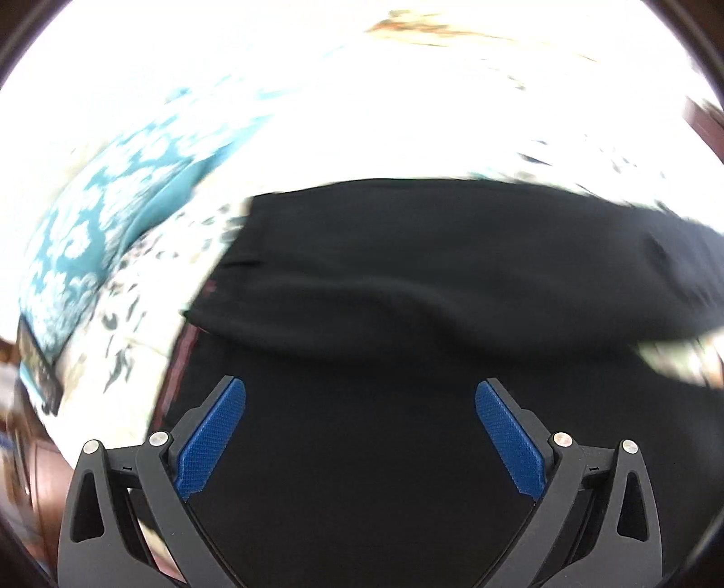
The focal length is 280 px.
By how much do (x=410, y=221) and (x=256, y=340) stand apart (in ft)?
0.518

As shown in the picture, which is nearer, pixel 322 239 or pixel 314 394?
pixel 314 394

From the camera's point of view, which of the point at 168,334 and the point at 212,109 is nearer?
the point at 168,334

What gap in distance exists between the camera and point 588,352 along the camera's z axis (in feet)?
0.452

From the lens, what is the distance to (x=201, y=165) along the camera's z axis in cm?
37.2

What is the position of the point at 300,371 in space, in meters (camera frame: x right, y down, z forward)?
(-0.039, 0.048, 0.181)

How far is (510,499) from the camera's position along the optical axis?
0.361 feet

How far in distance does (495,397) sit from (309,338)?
128 millimetres

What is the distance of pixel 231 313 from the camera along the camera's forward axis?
206 mm

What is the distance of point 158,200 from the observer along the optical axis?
0.346 meters

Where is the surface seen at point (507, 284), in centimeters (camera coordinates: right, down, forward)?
(9.9, -1.0, 16.6)

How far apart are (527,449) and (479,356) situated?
0.328 ft

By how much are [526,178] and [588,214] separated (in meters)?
0.096

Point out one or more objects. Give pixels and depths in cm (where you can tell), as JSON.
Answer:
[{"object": "teal patterned pillow", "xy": [91, 226]}, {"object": "reddish strip", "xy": [181, 362], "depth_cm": 20.5}, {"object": "black pants", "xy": [407, 317], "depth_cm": 17.4}]

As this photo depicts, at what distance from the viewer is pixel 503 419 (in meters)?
0.080

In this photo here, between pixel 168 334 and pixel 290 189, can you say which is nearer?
pixel 168 334

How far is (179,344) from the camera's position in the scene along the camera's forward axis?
220mm

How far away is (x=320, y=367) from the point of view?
179 mm
